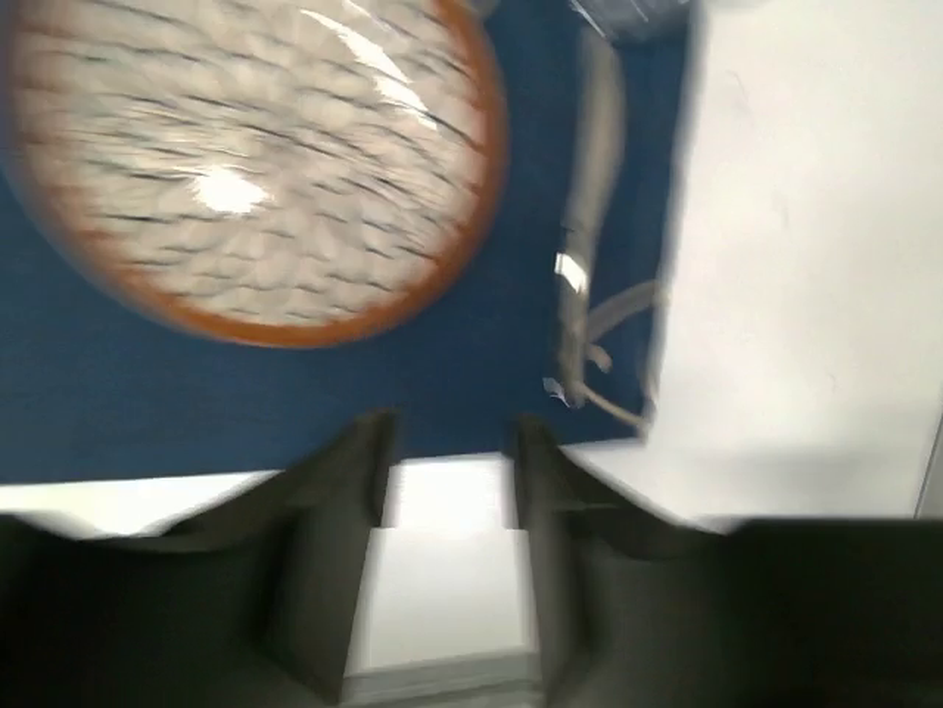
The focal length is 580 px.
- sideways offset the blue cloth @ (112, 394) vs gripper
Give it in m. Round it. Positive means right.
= -0.18
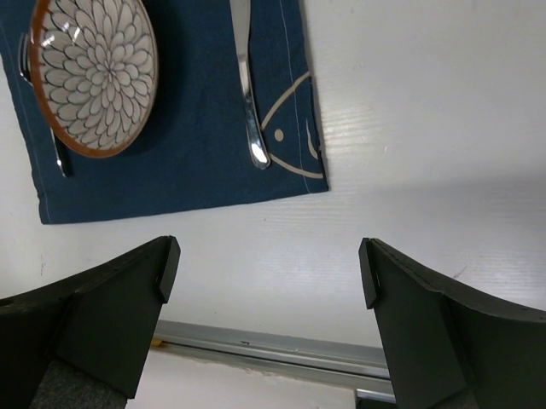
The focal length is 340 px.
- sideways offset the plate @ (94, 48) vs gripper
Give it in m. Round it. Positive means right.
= -0.22
